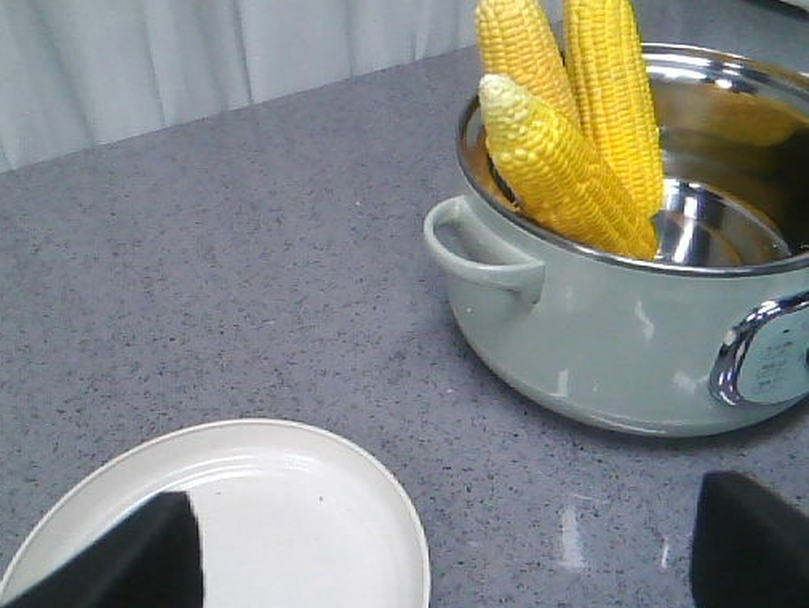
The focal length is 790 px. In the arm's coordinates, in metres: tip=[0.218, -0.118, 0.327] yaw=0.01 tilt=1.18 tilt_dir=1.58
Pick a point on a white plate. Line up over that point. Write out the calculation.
White plate: at (274, 578)
Where the gripper would land: below the picture
Error right in the picture ≈ -0.079 m
Error up in the picture ≈ 0.129 m
Picture right, in the arm's axes = (cos(yaw), sin(yaw)) = (cos(0.01), sin(0.01)) = (1.000, 0.010)
Picture up, in the arm's axes = (-sin(yaw), cos(yaw)) = (-0.010, 1.000)
Move = error right · picture right + error up · picture up = -0.079 · (1.000, 0.010) + 0.129 · (-0.010, 1.000) = (-0.080, 0.128) m
Goal = tip + move = (0.218, -0.118) + (-0.080, 0.128) = (0.138, 0.010) m
Length of the move = √((-0.080)² + 0.128²) = 0.151 m
Lined up before moving (within 0.02 m)? 0.151 ≥ 0.02, so no
